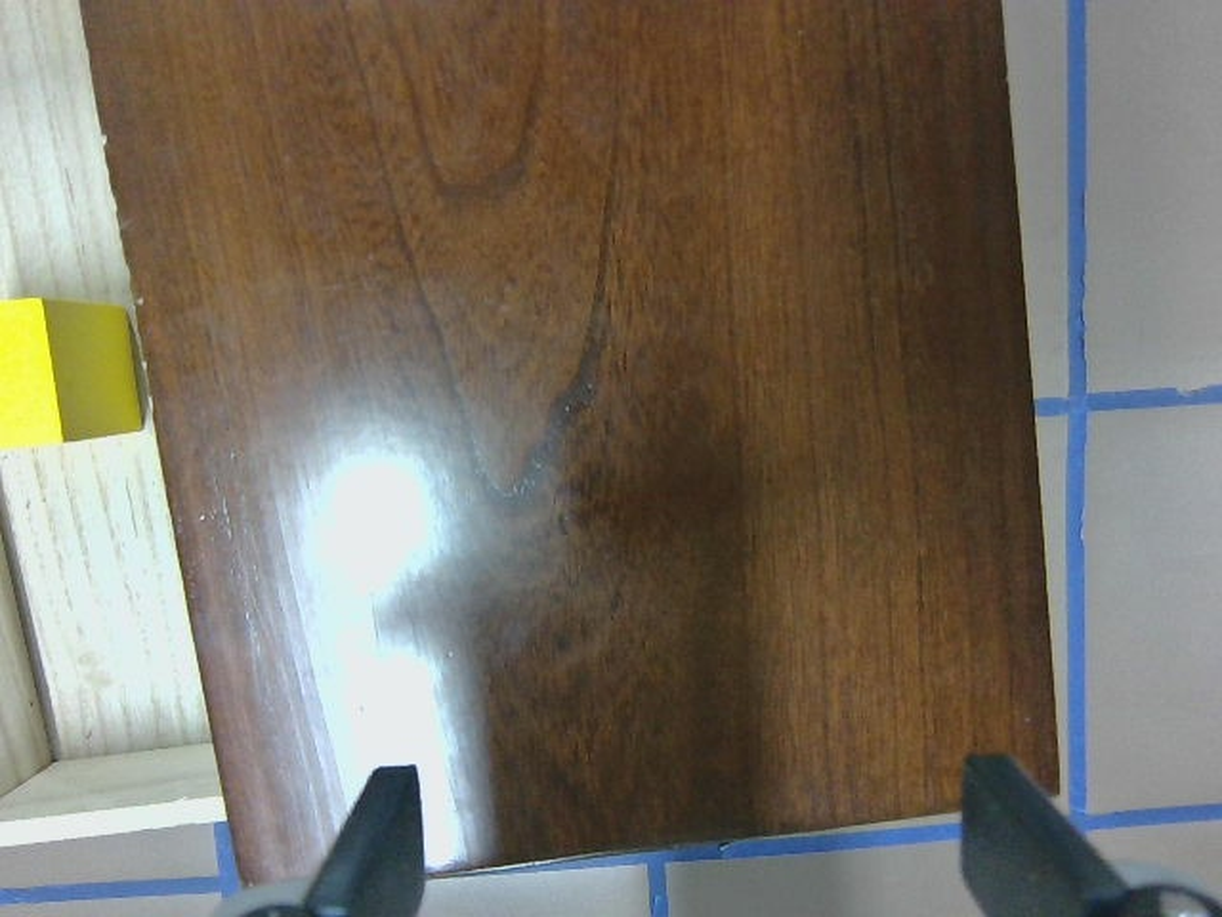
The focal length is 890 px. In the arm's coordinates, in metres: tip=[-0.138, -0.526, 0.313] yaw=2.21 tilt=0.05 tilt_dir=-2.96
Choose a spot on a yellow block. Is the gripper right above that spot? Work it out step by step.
Yellow block: pixel (65, 352)
Spot straight below the gripper: (651, 625)
Offset right in the picture: about -0.198 m
Offset up in the picture: about 0.089 m
Picture right, in the arm's axes = (cos(yaw), sin(yaw)) = (cos(2.21), sin(2.21)) = (-0.597, 0.803)
Picture up, in the arm's axes = (-sin(yaw), cos(yaw)) = (-0.803, -0.597)
Move = offset right * picture right + offset up * picture up = -0.198 * (-0.597, 0.803) + 0.089 * (-0.803, -0.597) = (0.047, -0.212) m
Goal = tip + move = (-0.138, -0.526) + (0.047, -0.212) = (-0.091, -0.738) m
Length of the move = sqrt(0.047^2 + (-0.212)^2) = 0.217 m
Lined up (within 0.02 m)? 0.217 >= 0.02, so no
